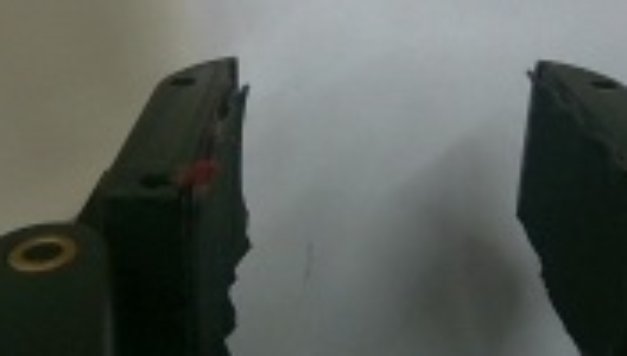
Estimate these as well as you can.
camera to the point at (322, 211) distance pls 124 mm
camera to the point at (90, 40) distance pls 93 mm
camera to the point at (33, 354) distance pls 58 mm
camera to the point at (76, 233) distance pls 71 mm
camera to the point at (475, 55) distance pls 136 mm
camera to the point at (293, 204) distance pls 125 mm
